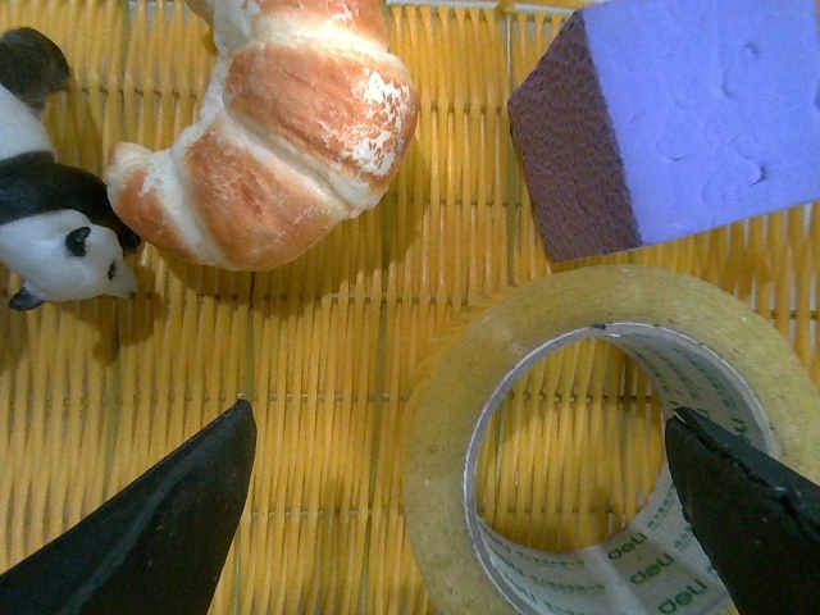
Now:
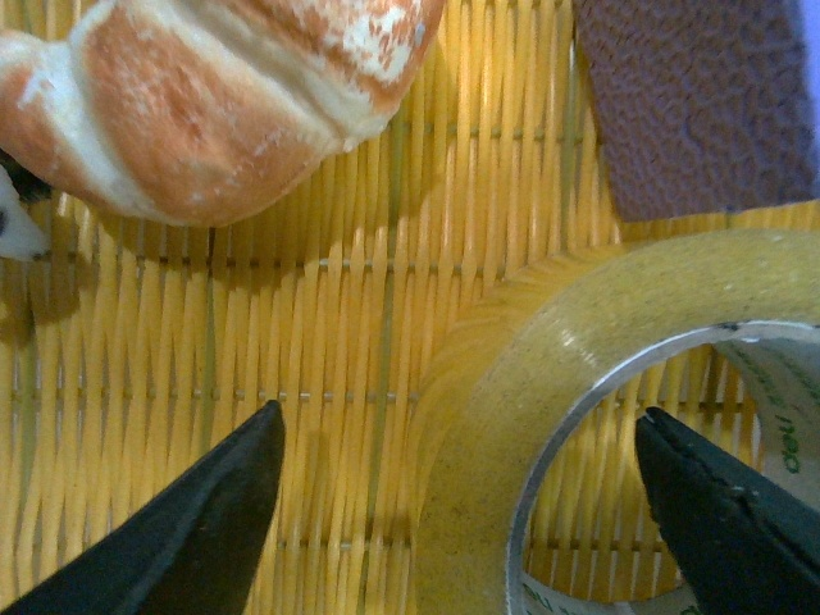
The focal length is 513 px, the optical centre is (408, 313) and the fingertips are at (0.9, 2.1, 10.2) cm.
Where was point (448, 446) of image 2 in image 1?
[423, 407]
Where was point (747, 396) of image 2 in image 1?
[653, 390]
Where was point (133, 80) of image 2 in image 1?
[220, 179]
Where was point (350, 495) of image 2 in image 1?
[356, 473]
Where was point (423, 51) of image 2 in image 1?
[403, 153]
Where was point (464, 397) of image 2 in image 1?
[433, 376]
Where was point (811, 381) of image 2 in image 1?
[678, 368]
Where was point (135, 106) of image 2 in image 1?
[220, 196]
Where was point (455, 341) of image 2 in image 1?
[432, 351]
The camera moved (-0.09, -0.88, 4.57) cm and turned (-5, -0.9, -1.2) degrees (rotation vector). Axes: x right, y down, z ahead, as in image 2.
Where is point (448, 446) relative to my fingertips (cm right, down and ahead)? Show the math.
Match in image 1: (423, 407)
Lens distortion: small
With the camera's turn undone = (423, 407) rotated by (5, 0.9, 1.2) degrees = (429, 362)
Shift in y = 362 − 446 = -84 px
Pixels from centre = 362 − 313 = 49 px
Depth = (focal length × move down − pixels from centre × move ahead) / shift = (513 × (-0.88) − 49 × 4.57) / (-84) = (-451.44 − 223.93) / (-84) = -675.37 / (-84) = 8.0 cm
Right of the camera = (x − centre x) × depth / focal length = (448 − 408) × 8.0 / 513 = 0.6 cm
Down from the camera = (y − centre y) × depth / focal length = (446 − 313) × 8.0 / 513 = 2.1 cm
From the fingertips = (right, down, depth) − fingertips = (0.6, 2.1, 8.0) − (0.9, 2.1, 10.2) = (-0.3, 0.0, -2.2) cm
Would the fingertips close on that exact spot? maybe
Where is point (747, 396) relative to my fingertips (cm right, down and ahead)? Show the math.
Match in image 1: (653, 390)
Lens distortion: small
With the camera's turn undone = (653, 390) rotated by (5, 0.9, 1.2) degrees = (659, 350)
Shift in x = 659 − 747 = -88 px
Pixels from centre = 659 − 408 = 251 px
Depth = (focal length × move right − pixels from centre × move ahead) / shift = (513 × (-0.09) − 251 × 4.57) / (-88) = (-46.17 − 1147.07) / (-88) = -1193.24 / (-88) = 13.6 cm
Right of the camera = (x − centre x) × depth / focal length = (747 − 408) × 13.6 / 513 = 9.0 cm
Down from the camera = (y − centre y) × depth / focal length = (396 − 313) × 13.6 / 513 = 2.2 cm
From the fingertips = (right, down, depth) − fingertips = (9.0, 2.2, 13.6) − (0.9, 2.1, 10.2) = (8.1, 0.1, 3.4) cm
Would the fingertips close on that exact spot? no
